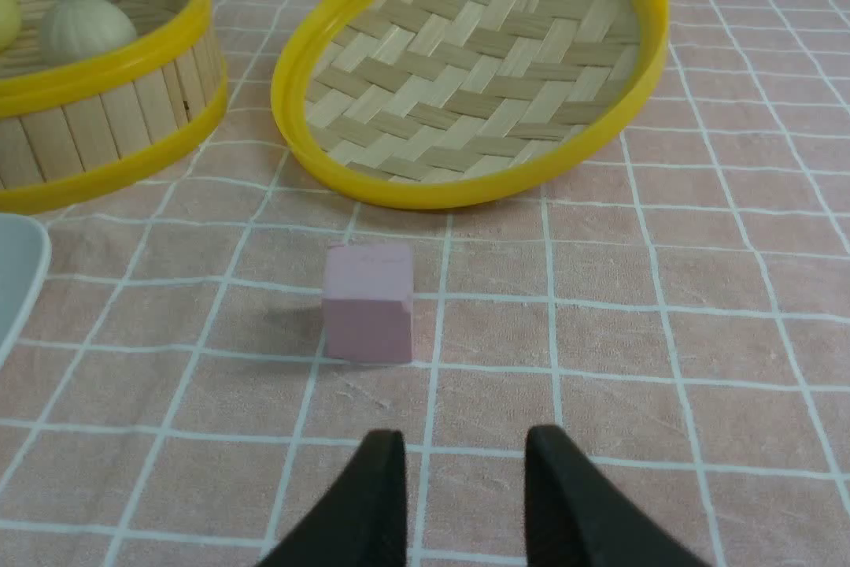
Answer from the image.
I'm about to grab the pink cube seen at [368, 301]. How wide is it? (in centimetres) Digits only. 3.4
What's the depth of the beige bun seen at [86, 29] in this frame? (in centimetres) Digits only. 37.5
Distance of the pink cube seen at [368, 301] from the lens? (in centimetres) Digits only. 26.2
